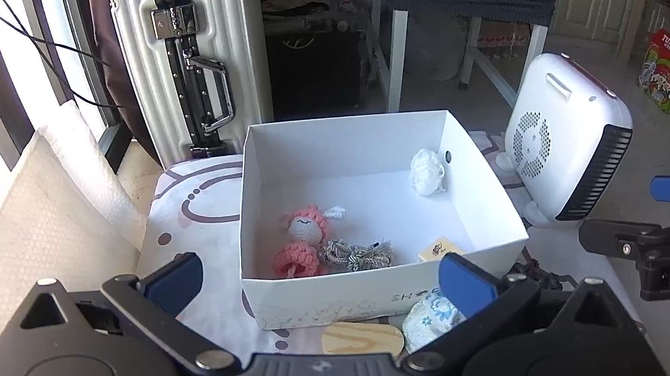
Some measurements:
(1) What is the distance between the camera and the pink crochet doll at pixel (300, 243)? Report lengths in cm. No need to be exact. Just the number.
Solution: 44
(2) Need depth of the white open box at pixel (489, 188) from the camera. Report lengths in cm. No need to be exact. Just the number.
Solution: 42
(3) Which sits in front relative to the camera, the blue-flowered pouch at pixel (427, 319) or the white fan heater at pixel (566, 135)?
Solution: blue-flowered pouch
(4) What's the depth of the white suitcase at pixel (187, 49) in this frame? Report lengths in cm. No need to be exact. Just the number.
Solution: 52
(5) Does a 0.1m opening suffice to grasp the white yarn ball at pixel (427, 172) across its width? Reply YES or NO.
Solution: YES
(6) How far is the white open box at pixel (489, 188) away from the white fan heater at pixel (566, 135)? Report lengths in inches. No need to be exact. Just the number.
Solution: 6
